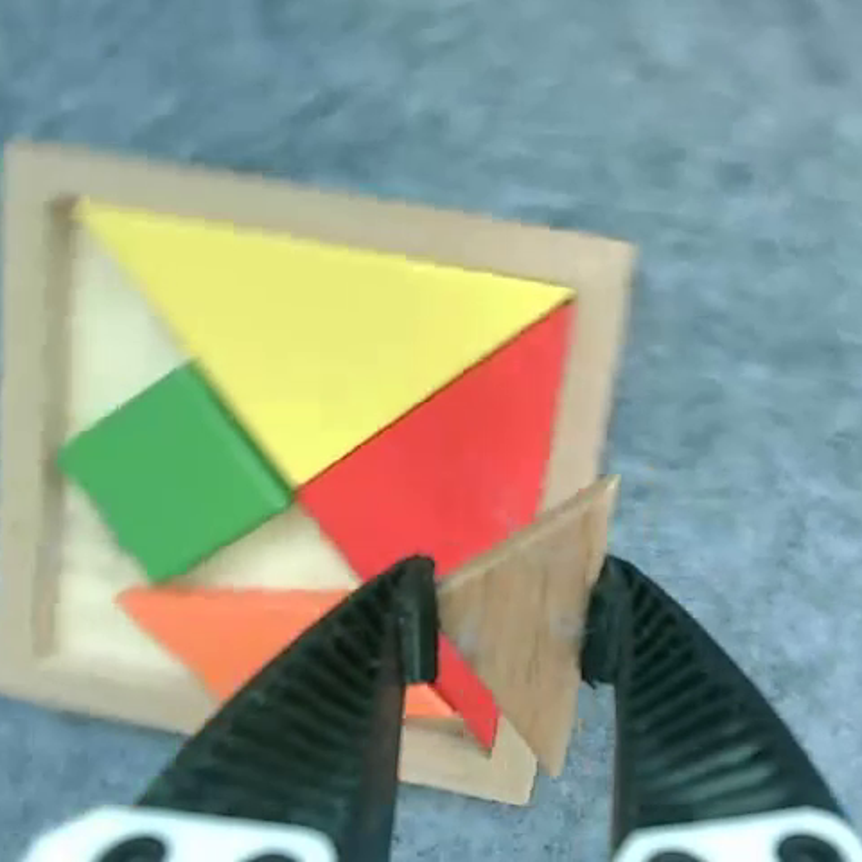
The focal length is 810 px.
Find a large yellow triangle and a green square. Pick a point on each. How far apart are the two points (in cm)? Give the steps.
Large yellow triangle: at (324, 340), depth ≈ 15.6 cm
Green square: at (171, 471), depth ≈ 16.3 cm
Offset across the image ≈ 4.1 cm
Depth offset = 16.3 − 15.6 = 0.7 cm
Total distance = √(offset across the image² + depth offset²) = √(4.1² + 0.7²) = 4.2 cm
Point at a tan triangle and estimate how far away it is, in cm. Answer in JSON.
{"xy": [494, 624], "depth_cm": 11.7}
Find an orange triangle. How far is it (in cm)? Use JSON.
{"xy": [223, 633], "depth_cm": 17.0}
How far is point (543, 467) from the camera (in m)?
0.159
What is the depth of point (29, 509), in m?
0.168
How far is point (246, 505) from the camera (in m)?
0.163
